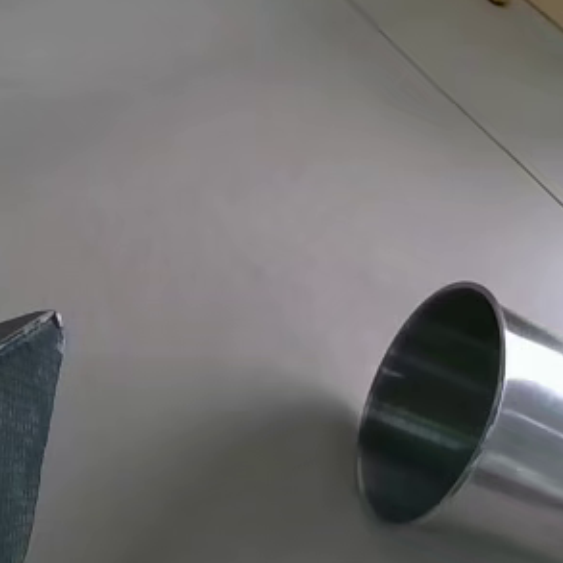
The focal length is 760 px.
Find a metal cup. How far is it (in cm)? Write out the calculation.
Location: (492, 473)
Edge pixels: (493, 535), (545, 332)
Apparent span = √((545 − 493)² + (535 − 332)²) = 210 px
Real span ≈ 4.6 cm
Distance from the camera = focal length × real span ÷ apparent span = 760 × 4.6 ÷ 210 = 16.6 cm
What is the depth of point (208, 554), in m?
0.166
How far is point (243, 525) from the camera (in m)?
0.173
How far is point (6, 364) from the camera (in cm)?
8.3
